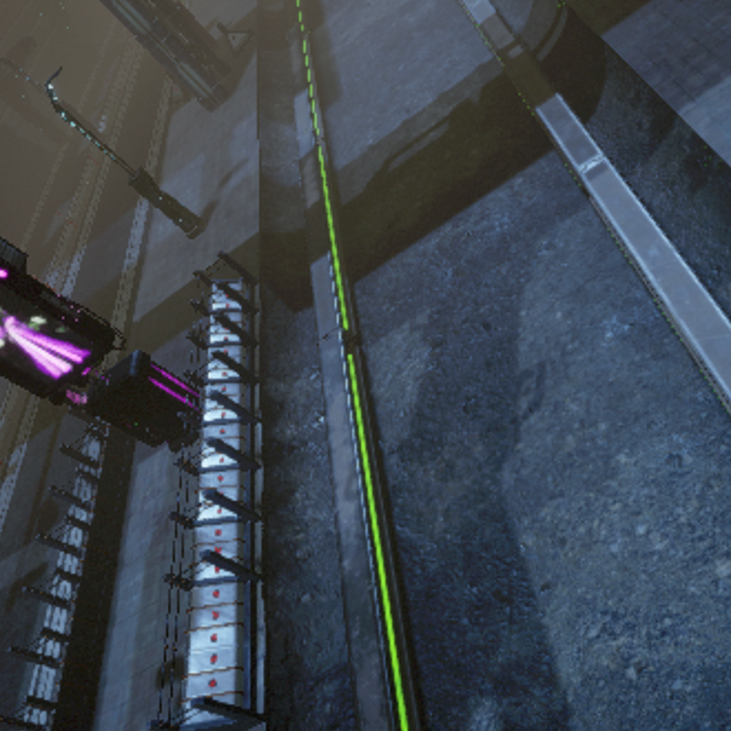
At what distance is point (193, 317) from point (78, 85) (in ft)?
117

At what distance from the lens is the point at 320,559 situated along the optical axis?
12995mm

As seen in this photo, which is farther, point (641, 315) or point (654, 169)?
point (654, 169)

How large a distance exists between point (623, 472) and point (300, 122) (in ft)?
57.8

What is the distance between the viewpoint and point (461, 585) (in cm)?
1117

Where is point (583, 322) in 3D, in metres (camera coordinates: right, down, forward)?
(4.00, -0.79, 12.46)

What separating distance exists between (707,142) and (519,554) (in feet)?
24.8

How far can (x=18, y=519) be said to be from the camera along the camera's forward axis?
19426mm

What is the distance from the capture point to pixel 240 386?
1574 centimetres

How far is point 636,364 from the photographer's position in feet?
36.9

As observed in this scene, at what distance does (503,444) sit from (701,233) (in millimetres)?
4983

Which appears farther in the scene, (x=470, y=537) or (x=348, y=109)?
(x=348, y=109)

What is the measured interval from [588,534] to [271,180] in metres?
16.2

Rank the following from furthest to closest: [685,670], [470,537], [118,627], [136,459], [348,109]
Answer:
[348,109] → [136,459] → [118,627] → [470,537] → [685,670]

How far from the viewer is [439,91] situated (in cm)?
2065

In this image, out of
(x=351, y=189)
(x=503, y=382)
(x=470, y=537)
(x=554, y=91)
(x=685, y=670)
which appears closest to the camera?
(x=685, y=670)

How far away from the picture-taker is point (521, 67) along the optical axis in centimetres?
1713

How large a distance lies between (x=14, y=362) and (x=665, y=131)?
1320cm

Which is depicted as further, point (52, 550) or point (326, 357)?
point (52, 550)

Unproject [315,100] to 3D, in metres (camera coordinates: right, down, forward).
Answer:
(-1.64, -9.51, 25.52)

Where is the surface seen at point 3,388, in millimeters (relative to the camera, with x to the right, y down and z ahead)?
(-12049, 740, 25587)

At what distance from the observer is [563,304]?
1300 centimetres

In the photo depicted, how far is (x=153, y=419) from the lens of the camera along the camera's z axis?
1562cm
